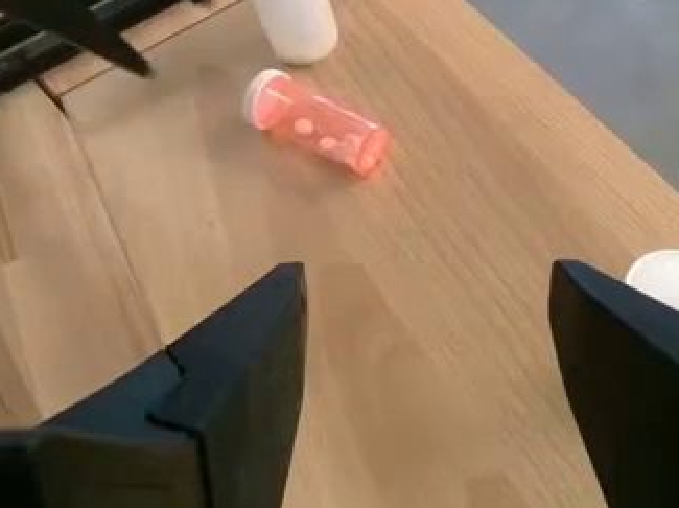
When pixel columns are numbered from the right, which object has the smaller column index, the white bottle cap at <669, 274> or the pink bottle at <285, 107>? the white bottle cap
After exchanging the two side halves of this picture, would the left half contain the white bottle cap at <669, 274>? yes
A shout from the camera bounces off each object. Which of the white bottle cap at <669, 274> or the pink bottle at <285, 107> sends its echo back slower? the pink bottle
